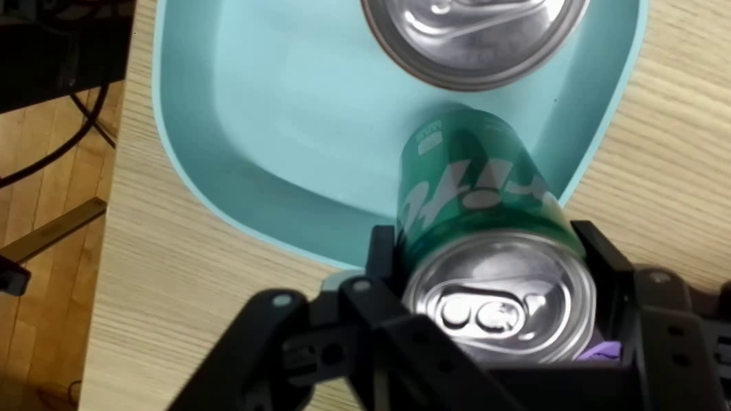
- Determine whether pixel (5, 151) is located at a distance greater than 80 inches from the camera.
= No.
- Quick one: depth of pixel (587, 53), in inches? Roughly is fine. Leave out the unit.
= 8
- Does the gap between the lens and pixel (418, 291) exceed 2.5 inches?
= Yes.
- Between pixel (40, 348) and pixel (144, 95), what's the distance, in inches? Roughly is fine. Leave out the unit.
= 53
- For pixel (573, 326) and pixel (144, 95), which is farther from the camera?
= pixel (144, 95)
